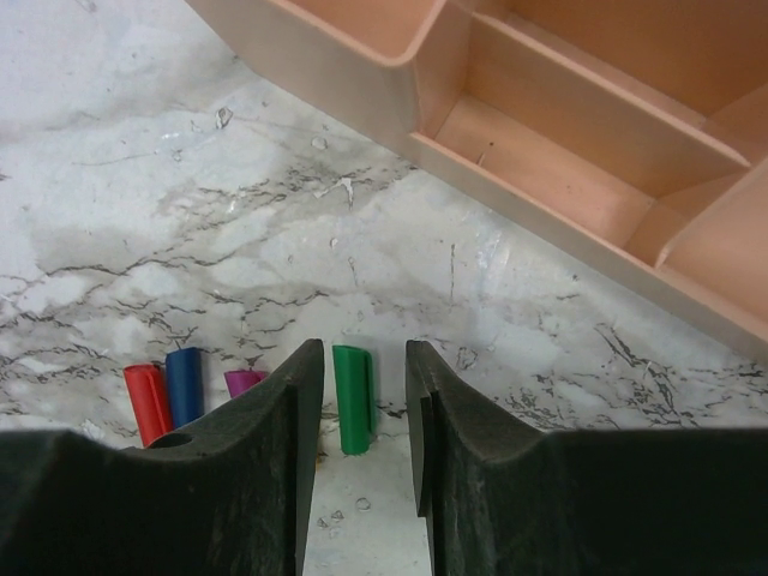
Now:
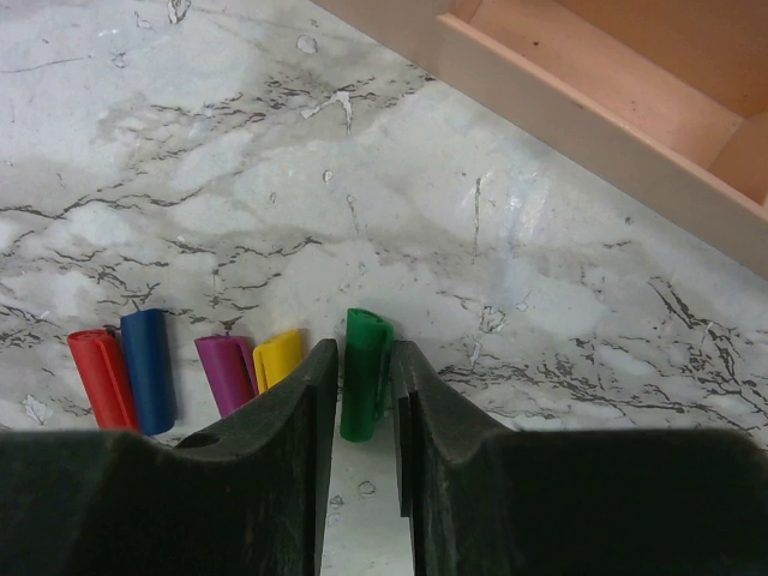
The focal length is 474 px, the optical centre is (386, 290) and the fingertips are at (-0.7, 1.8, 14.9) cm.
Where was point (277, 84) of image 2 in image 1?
[296, 172]
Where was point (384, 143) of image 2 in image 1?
[378, 217]
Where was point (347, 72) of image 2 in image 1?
[349, 163]
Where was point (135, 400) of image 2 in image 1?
[174, 423]
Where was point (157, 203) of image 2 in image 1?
[199, 263]
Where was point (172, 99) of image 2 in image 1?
[215, 183]
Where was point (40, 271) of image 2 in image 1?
[104, 317]
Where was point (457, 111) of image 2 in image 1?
[435, 192]
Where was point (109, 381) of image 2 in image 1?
[154, 407]
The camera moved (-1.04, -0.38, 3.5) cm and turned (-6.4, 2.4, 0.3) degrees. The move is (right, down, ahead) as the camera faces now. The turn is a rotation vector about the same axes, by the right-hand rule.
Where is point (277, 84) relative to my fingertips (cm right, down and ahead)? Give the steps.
Match in image 1: (296, 172)
Lens distortion: small
With the camera's turn undone = (296, 172) rotated by (6.4, -2.4, -0.3) degrees = (271, 113)
Shift in y = 113 - 84 = 29 px
Pixels from centre = 113 - 290 = -177 px
Depth = (focal length · move down - pixels from centre · move ahead) / shift = (474 · (-0.38) - (-177) · 3.5) / 29 = (-180.12 - (-619.5)) / 29 = 439.38 / 29 = 15.2 cm
Right of the camera = (x - centre x) · depth / focal length = (277 - 386) · 15.2 / 474 = -3.5 cm
Down from the camera = (y - centre y) · depth / focal length = (84 - 290) · 15.2 / 474 = -6.6 cm
From the fingertips = (right, down, depth) - fingertips = (-3.5, -6.6, 15.2) - (-0.7, 1.8, 14.9) = (-2.8, -8.4, 0.3) cm
Between the fingers? no
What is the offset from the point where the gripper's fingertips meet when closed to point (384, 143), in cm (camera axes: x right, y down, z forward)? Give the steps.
Match in image 1: (378, 217)
Lens distortion: small
With the camera's turn undone = (378, 217) rotated by (6.4, -2.4, -0.3) degrees = (357, 162)
Shift in x = 357 - 384 = -27 px
Pixels from centre = 357 - 386 = -29 px
Depth = (focal length · move right - pixels from centre · move ahead) / shift = (474 · (-1.04) - (-29) · 3.5) / (-27) = (-492.96 - (-101.5)) / (-27) = -391.46 / (-27) = 14.5 cm
Right of the camera = (x - centre x) · depth / focal length = (384 - 386) · 14.5 / 474 = -0.1 cm
Down from the camera = (y - centre y) · depth / focal length = (143 - 290) · 14.5 / 474 = -4.5 cm
From the fingertips = (right, down, depth) - fingertips = (-0.1, -4.5, 14.5) - (-0.7, 1.8, 14.9) = (0.6, -6.3, -0.4) cm
Between the fingers? no
